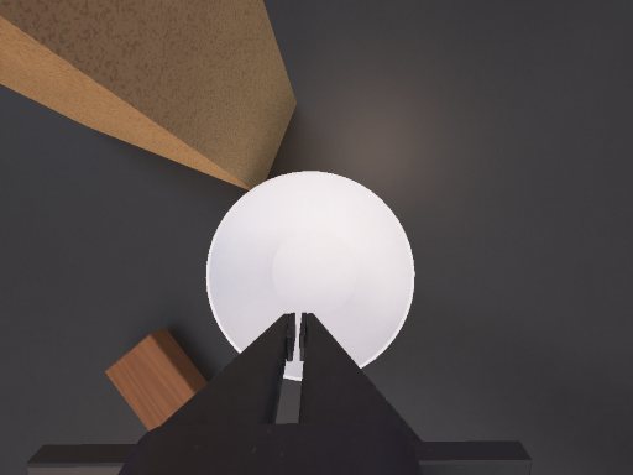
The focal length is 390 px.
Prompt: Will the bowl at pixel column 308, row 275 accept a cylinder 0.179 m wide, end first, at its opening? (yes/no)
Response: no

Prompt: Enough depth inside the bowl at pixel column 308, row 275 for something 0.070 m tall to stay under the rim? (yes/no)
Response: no

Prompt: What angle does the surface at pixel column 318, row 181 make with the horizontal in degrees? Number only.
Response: 65

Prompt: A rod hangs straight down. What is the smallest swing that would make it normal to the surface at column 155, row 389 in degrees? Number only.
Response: 0

